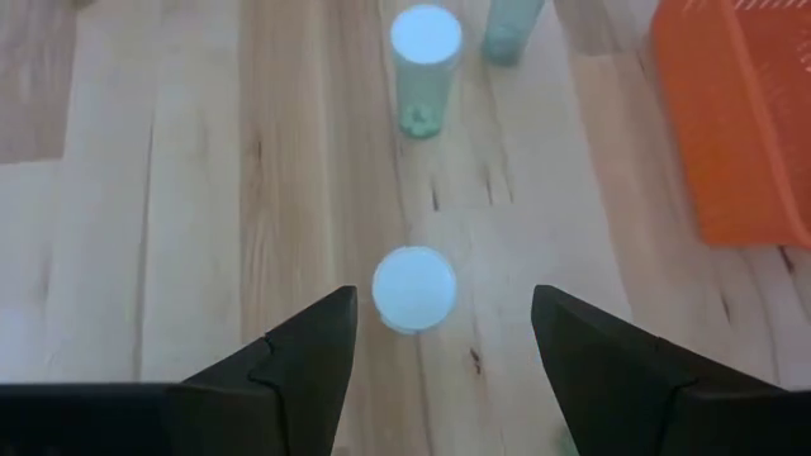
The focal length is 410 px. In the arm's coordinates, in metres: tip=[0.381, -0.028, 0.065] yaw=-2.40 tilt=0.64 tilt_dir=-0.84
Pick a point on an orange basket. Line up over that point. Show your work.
Orange basket: pixel (730, 43)
Spot straight below the gripper: (440, 305)
Error right in the image ≈ 0.117 m
Error up in the image ≈ 0.103 m
Image right, in the arm's axes = (cos(yaw), sin(yaw)) = (cos(-2.40), sin(-2.40)) = (-0.737, -0.675)
Image up, in the arm's axes = (-sin(yaw), cos(yaw)) = (0.675, -0.737)
Move = error right × image right + error up × image up = 0.117 × (-0.737, -0.675) + 0.103 × (0.675, -0.737) = (-0.017, -0.155) m
Target = tip + move = (0.381, -0.028) + (-0.017, -0.155) = (0.364, -0.183) m
Distance to move = √((-0.017)² + (-0.155)²) = 0.156 m
Already lined up (within 0.02 m)? 0.156 ≥ 0.02, so no
